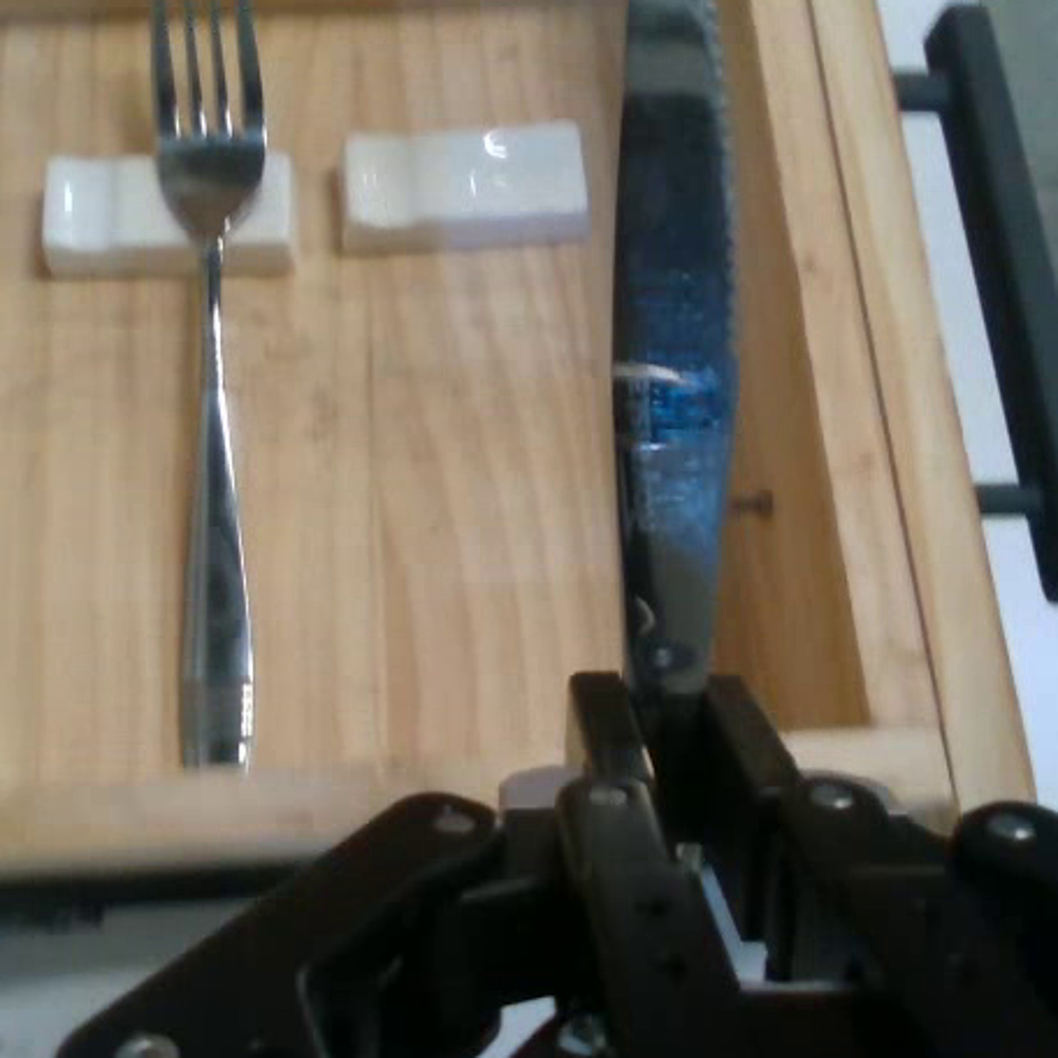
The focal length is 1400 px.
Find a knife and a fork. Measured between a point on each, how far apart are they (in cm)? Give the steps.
Knife: at (676, 214), depth ~ 17.6 cm
Fork: at (212, 165), depth ~ 41.4 cm
Gap across the image ~ 11.3 cm
Depth gap = 41.4 - 17.6 = 23.8 cm
Distance = sqrt(gap across the image**2 + depth gap**2) = sqrt(11.3**2 + 23.8**2) = 26.3 cm
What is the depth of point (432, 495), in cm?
40.7
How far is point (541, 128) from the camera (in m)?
0.427
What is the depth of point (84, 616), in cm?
39.2
